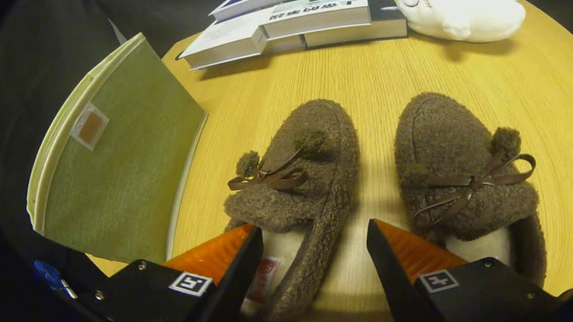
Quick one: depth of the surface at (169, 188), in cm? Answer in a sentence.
The surface at (169, 188) is at a depth of 25.6 cm.

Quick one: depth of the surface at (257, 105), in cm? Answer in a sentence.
The surface at (257, 105) is at a depth of 30.2 cm.

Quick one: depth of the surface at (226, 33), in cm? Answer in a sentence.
The surface at (226, 33) is at a depth of 32.0 cm.

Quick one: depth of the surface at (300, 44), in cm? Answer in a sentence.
The surface at (300, 44) is at a depth of 31.0 cm.

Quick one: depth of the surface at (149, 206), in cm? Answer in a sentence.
The surface at (149, 206) is at a depth of 22.3 cm.

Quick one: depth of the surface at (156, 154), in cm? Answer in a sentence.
The surface at (156, 154) is at a depth of 24.1 cm.

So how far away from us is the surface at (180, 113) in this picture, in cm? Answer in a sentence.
The camera sees the surface at (180, 113) at a depth of 28.0 cm.

